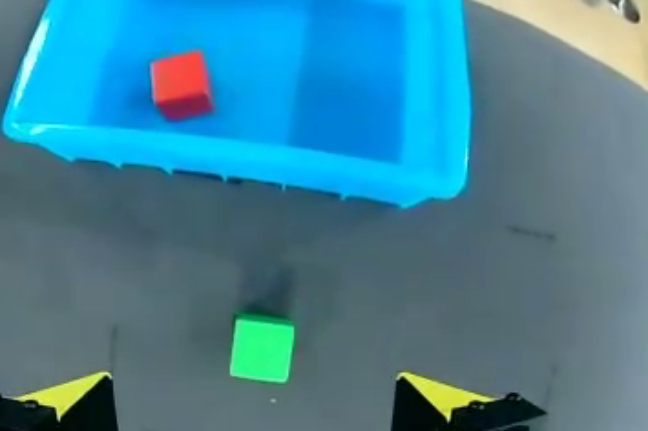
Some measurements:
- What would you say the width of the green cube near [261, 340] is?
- 2.9 cm
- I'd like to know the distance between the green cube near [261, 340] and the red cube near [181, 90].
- 14.1 cm
